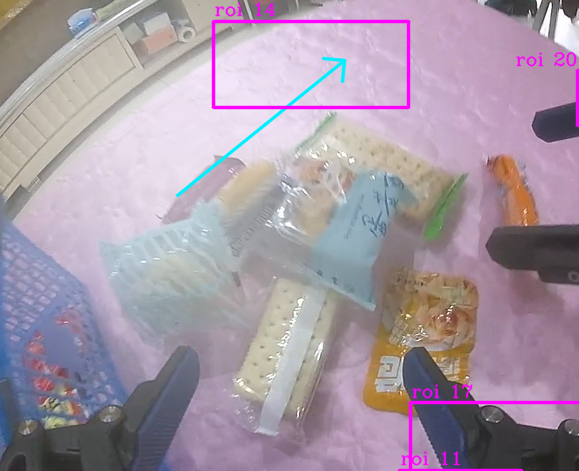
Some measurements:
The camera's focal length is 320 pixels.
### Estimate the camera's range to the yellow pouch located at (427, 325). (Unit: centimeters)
16.9 cm.

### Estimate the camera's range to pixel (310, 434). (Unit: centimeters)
15.7 cm.

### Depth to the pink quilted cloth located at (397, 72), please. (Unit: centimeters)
29.7 cm.

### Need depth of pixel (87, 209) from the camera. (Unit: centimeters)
29.5 cm.

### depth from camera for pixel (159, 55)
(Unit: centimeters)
126.5 cm.

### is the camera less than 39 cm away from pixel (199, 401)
Yes.

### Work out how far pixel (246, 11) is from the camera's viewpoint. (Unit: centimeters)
134.3 cm.

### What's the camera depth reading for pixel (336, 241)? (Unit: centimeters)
16.9 cm.

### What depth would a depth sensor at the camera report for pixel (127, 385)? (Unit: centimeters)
19.2 cm.

